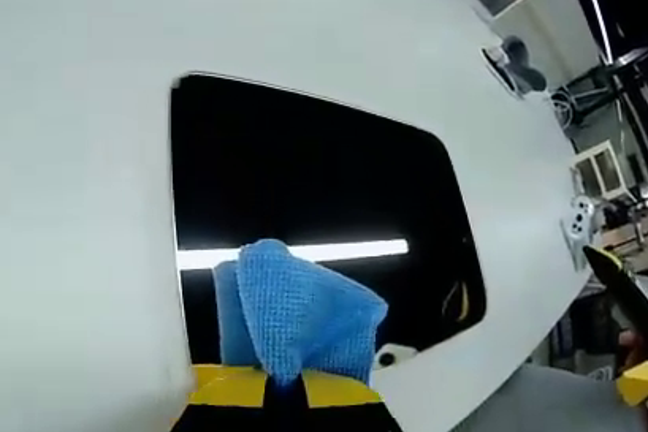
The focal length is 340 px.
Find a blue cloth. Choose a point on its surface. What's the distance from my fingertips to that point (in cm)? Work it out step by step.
Where the fingertips would meet: at (271, 363), depth ≈ 12.4 cm
Blue cloth: at (293, 315), depth ≈ 11.9 cm
Forward = object depth - fingertip depth = 11.9 - 12.4 = -0.5 cm
Right of the fingertips ≈ 0.8 cm
Down from the fingertips ≈ -2.1 cm
Total distance = √(forward² + right² + down²) = √((-0.5)² + 0.8² + (-2.1)²) = 2.3 cm
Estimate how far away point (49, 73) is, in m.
0.12
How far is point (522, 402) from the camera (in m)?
0.22
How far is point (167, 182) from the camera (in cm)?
14.2
